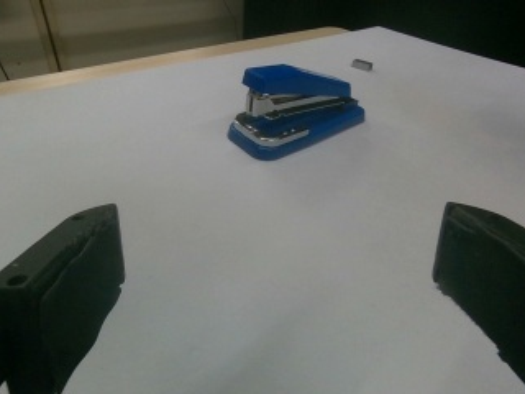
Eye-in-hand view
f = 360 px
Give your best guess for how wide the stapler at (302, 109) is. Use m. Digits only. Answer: 0.067
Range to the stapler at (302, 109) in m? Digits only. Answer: 0.302
